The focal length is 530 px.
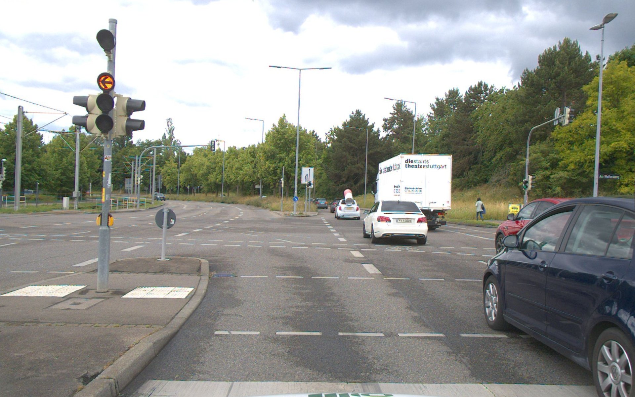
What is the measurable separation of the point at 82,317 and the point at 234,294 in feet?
7.76

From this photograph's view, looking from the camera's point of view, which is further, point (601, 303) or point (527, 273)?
point (527, 273)

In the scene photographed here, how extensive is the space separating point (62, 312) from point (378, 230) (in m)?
12.0

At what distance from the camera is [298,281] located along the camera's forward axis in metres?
9.50

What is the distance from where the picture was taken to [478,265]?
12.4 meters

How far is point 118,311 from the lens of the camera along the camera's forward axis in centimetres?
674

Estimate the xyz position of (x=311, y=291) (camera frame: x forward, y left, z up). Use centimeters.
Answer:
(871, 19, -150)

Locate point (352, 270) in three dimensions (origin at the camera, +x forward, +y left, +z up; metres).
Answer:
(11.11, -0.63, -1.49)

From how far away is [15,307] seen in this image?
6.91 m

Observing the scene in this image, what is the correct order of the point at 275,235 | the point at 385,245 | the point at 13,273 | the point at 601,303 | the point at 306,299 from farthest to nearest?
the point at 275,235
the point at 385,245
the point at 13,273
the point at 306,299
the point at 601,303

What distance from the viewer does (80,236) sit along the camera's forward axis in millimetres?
18508

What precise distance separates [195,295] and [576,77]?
5552 centimetres

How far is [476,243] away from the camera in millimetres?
18888

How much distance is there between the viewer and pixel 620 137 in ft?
150

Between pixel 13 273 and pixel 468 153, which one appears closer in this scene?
pixel 13 273

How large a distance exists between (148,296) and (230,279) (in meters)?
2.19

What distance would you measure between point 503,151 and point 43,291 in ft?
186

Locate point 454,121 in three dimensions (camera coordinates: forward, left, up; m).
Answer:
(77.45, -19.09, 10.13)

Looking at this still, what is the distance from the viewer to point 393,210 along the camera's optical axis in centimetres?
1715

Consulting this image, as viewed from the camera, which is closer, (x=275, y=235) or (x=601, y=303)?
(x=601, y=303)

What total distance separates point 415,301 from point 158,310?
3654 mm

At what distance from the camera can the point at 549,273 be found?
5018 millimetres

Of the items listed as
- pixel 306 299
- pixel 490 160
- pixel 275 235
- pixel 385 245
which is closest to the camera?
pixel 306 299
